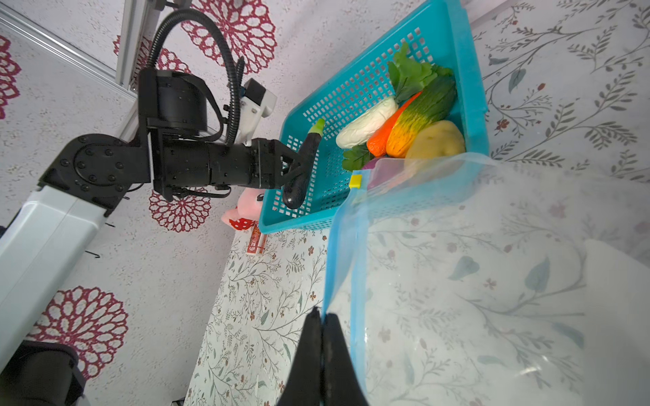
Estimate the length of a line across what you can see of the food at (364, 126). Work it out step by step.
True size ~ 12.1 cm
Edge pixels: (338, 146), (396, 104)
Size in pixels = sqrt((396 - 338)**2 + (146 - 104)**2) = 72 px
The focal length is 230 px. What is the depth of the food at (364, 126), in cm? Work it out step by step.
Distance from the camera = focal length * true size / size in pixels = 230 * 12.1 / 72 = 38.7 cm
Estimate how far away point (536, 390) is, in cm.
18.3
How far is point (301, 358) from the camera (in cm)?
6.9
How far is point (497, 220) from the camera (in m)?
0.241
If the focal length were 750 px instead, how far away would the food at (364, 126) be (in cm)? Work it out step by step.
Distance from the camera = focal length * true size / size in pixels = 750 * 12.1 / 72 = 126.0 cm
